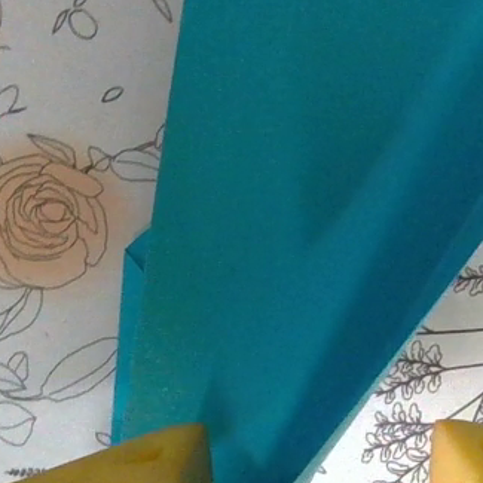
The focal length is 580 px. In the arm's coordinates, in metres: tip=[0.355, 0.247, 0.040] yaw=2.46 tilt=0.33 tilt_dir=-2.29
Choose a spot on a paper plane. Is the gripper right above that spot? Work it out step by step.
Paper plane: pixel (341, 173)
Where the gripper would land: (319, 404)
Gap right in the picture ≈ 0.004 m
Gap up in the picture ≈ 0.044 m
Picture right, in the arm's axes = (cos(yaw), sin(yaw)) = (cos(2.46), sin(2.46)) = (-0.777, 0.630)
Picture up, in the arm's axes = (-sin(yaw), cos(yaw)) = (-0.630, -0.777)
Move = gap right × picture right + gap up × picture up = 0.004 × (-0.777, 0.630) + 0.044 × (-0.630, -0.777) = (-0.031, -0.032) m
Goal = tip + move = (0.355, 0.247) + (-0.031, -0.032) = (0.324, 0.215) m
Length of the move = √((-0.031)² + (-0.032)²) = 0.045 m
Lined up (within 0.02 m)? 0.045 ≥ 0.02, so no
